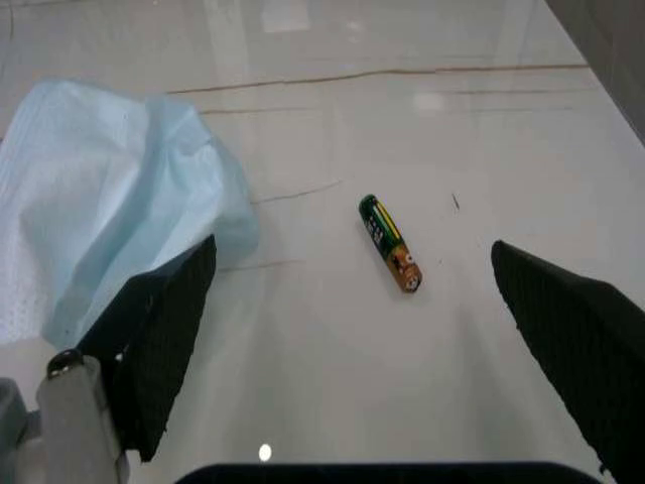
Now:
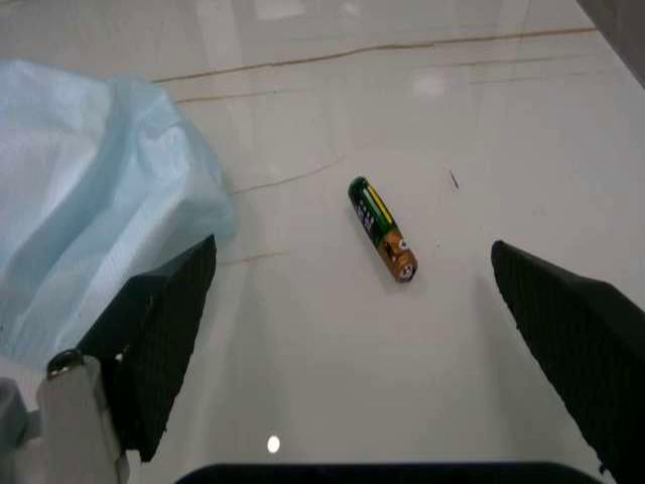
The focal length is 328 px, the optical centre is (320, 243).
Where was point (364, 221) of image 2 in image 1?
[373, 235]
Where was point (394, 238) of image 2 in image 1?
[401, 252]
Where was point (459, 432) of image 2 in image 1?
[458, 424]
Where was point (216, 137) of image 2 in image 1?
[233, 151]
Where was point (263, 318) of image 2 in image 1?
[284, 321]
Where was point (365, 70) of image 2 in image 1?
[372, 92]
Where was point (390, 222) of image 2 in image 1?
[398, 237]
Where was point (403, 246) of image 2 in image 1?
[409, 260]
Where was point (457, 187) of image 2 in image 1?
[458, 207]
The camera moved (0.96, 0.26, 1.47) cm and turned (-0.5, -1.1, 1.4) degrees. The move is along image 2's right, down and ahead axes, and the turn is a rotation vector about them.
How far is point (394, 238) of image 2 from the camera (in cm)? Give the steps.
In image 1: (401, 252)
Lens distortion: small
Without the rotation = (401, 252) rotated by (0.5, 1.1, -1.4) degrees = (408, 247)
Parallax in x = 408 - 394 = 14 px
Pixels from centre = 408 - 320 = 88 px
Depth = (focal length * move right - pixels from centre * move ahead) / parallax = (328 * 0.96 - 88 * 1.47) / 14 = (314.88 - 129.36) / 14 = 185.52 / 14 = 13.3 cm
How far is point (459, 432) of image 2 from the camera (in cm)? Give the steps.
In image 1: (458, 424)
Lens distortion: small, but non-square pixels can throw off triangulation
Depth by eye ~ 9.5 cm
